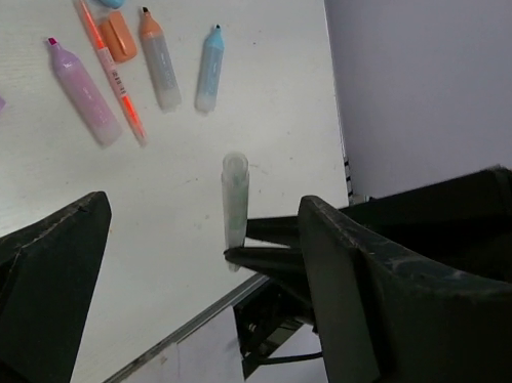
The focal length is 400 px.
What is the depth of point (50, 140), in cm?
34.6
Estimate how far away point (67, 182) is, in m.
0.357
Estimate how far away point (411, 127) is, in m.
0.672
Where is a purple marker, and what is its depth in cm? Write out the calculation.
Pixel: (71, 72)
Endpoints: (49, 38), (113, 140)
Size in the image = √((113 - 49)² + (140 - 38)²) = 120 px
Physical size ≈ 10.6 cm
Depth = focal length · physical size / size in the image = 400 · 10.6 / 120 = 35.3 cm
